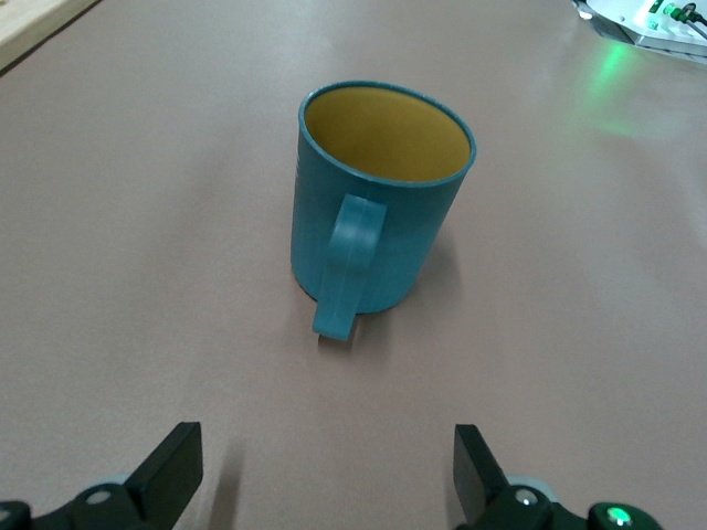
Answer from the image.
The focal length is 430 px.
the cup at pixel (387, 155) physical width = 7.0 cm
